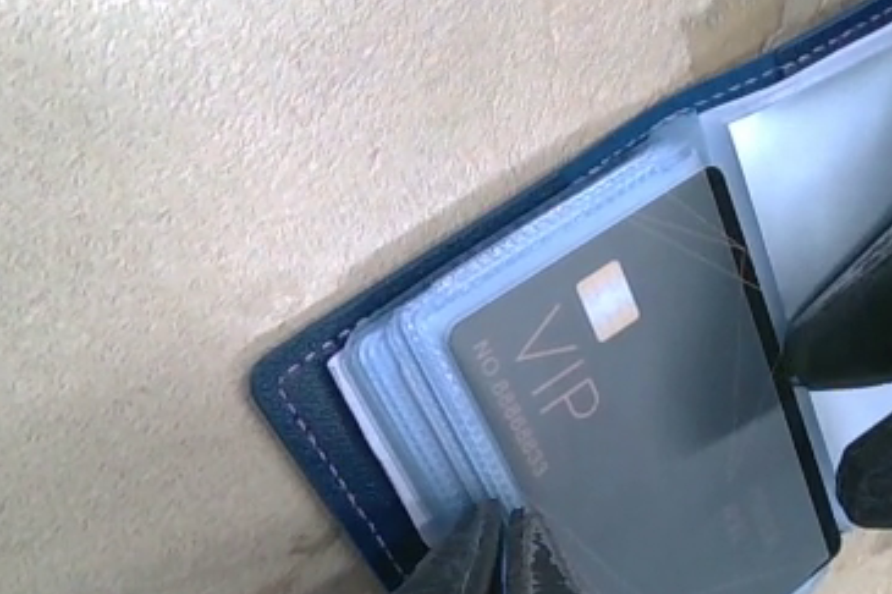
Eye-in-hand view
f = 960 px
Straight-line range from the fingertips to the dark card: 1.2 inches.
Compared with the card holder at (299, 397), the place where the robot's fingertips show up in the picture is lower.
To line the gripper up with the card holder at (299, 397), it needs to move 1.1 inches to the left.
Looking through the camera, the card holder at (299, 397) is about 5.4 inches away.
